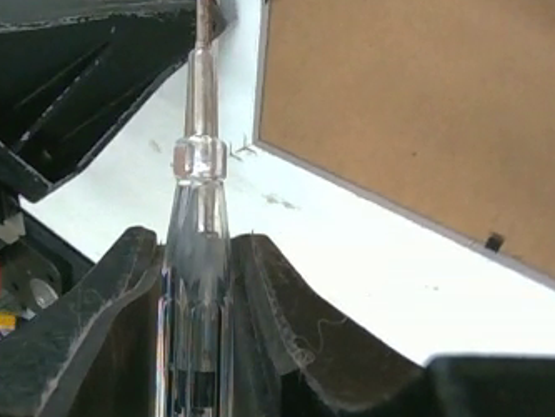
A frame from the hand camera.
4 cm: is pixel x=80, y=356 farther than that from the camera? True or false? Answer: true
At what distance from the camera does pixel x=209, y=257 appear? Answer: ~13.2 cm
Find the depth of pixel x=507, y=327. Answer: ~27.5 cm
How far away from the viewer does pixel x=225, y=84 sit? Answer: ~26.1 cm
